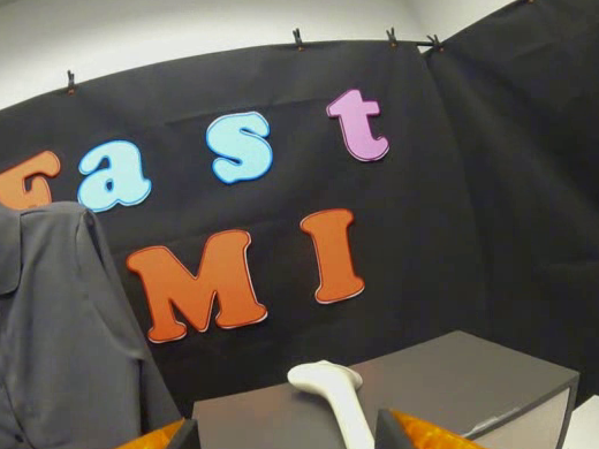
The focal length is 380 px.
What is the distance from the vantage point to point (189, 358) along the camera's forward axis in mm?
1023

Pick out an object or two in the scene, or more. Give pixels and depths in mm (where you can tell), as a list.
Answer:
- grey cabinet [457, 386]
- dark grey button-front shirt [25, 336]: 367 mm

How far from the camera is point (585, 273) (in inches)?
34.22

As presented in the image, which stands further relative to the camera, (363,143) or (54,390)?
(363,143)

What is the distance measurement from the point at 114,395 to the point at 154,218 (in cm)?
74.1

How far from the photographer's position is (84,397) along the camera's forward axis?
36.7 centimetres

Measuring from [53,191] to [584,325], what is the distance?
166.8 centimetres

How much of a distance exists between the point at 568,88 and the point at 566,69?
0.069 m

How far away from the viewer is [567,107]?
858 mm

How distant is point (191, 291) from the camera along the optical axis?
3.433ft

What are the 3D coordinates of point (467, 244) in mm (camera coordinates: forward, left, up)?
(1258, -600, -68)

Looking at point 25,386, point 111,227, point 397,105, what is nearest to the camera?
point 25,386

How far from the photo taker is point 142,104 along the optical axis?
107.5 cm

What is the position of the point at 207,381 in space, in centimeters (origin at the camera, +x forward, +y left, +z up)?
(102.9, 27.9, -54.3)

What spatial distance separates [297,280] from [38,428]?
2.849 feet

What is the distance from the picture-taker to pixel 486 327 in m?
1.232

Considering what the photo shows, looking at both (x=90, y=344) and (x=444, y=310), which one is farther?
(x=444, y=310)

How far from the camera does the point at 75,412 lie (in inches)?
14.10
